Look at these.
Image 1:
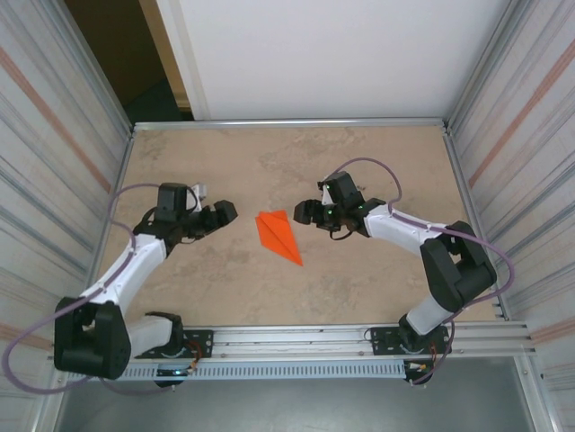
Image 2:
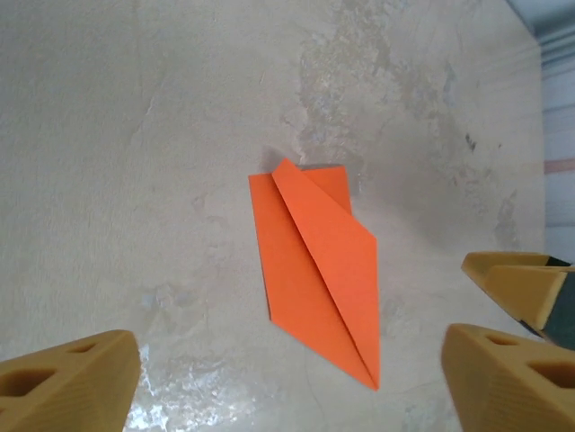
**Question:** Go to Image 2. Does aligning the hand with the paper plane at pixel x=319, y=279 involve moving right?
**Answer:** yep

